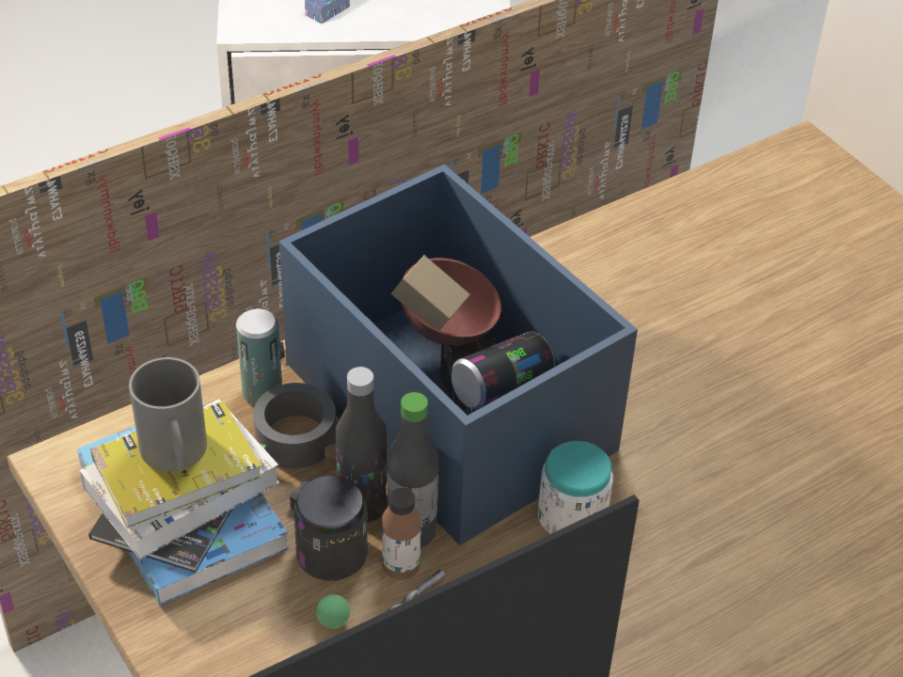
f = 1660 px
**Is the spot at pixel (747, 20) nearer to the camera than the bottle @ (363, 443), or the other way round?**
the bottle @ (363, 443)

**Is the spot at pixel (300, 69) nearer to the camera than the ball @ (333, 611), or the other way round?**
the ball @ (333, 611)

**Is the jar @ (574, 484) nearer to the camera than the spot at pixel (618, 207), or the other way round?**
the jar @ (574, 484)

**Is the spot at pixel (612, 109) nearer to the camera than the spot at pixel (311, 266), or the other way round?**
the spot at pixel (311, 266)

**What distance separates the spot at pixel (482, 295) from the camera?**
7.1 ft

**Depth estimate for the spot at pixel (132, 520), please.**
6.3 ft

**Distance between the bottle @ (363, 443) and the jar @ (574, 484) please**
0.8 ft

